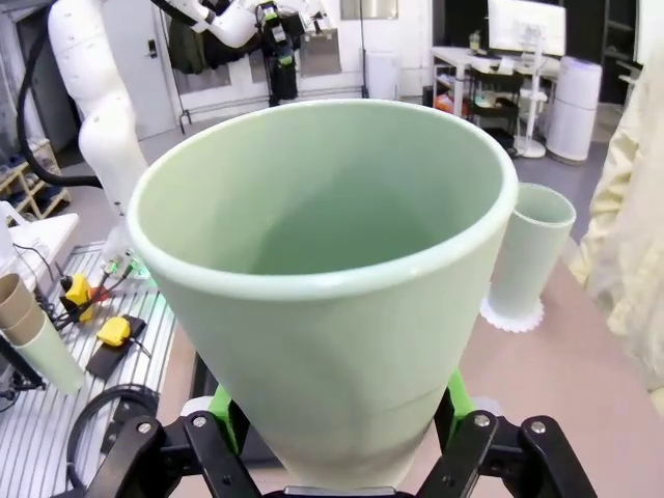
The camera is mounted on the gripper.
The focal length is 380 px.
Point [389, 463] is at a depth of 11.7 cm.
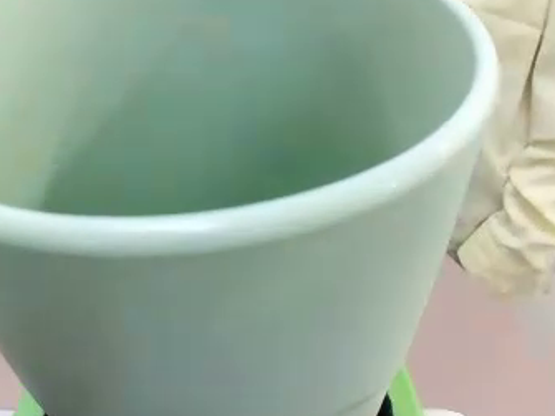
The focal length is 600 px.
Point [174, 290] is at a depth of 5.6 cm.
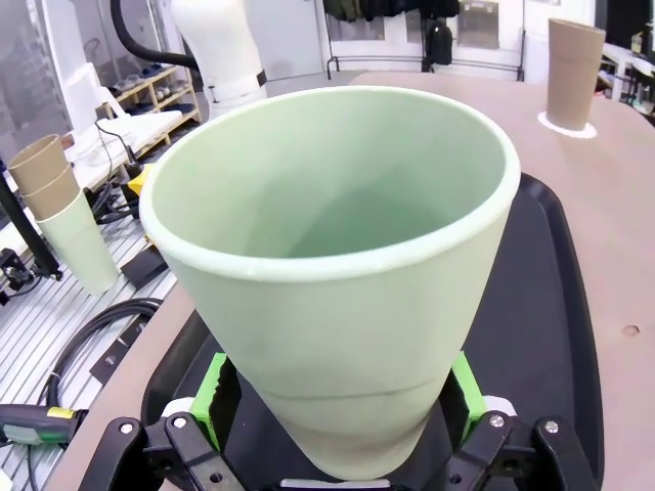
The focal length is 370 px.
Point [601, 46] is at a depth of 33.3 cm.
